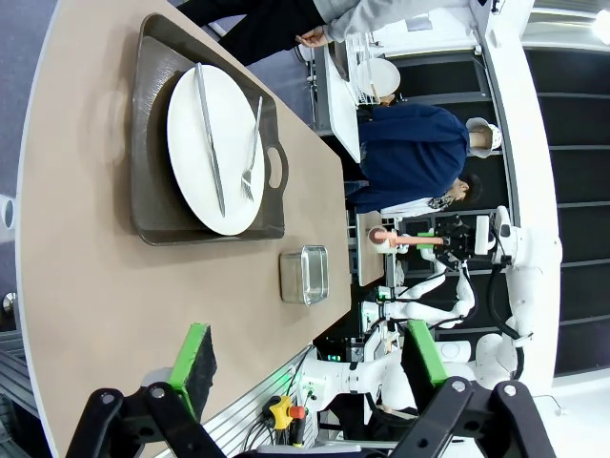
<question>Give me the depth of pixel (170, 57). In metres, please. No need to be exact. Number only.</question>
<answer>0.40</answer>
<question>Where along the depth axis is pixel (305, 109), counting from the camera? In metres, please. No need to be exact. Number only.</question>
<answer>3.04</answer>
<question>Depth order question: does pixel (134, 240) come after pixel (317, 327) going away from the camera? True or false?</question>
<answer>False.</answer>
